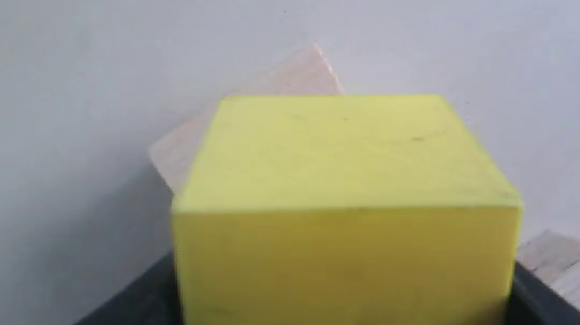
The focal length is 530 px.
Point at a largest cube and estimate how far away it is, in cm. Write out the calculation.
Position in the image: (347, 226)
Edges: (176, 260), (512, 260)
Span in pixels = 512 − 176 = 336 px
True span ≈ 5.4 cm
Distance = focal length × true span ÷ span in pixels = 530 × 5.4 ÷ 336 = 8.5 cm
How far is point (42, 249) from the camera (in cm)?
27.7
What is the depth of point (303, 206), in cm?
8.0
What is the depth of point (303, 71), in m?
0.211
